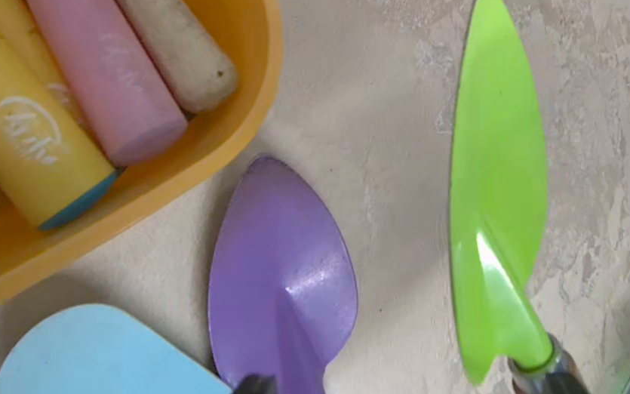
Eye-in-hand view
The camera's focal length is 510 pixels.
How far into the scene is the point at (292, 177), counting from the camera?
23.0cm
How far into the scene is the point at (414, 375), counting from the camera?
28.3cm
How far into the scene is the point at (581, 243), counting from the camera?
36.2cm
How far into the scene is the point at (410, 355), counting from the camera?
28.2cm
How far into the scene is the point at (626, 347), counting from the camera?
38.7cm
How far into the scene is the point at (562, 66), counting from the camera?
35.9cm
